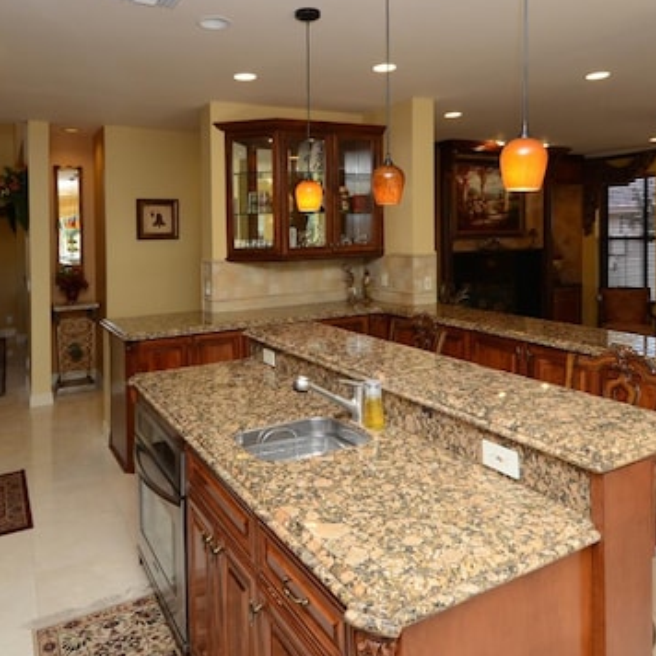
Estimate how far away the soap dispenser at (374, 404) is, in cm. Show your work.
Opposite edges: (372, 378), (374, 431)
Physical size: about 16.9 cm
Size in the image = sqrt((374 - 372)^2 + (431 - 378)^2) = 53 px
Focal length: about 640 px
Distance from the camera = focal length * physical size / size in the image = 640 * 16.9 / 53 = 204.1 cm
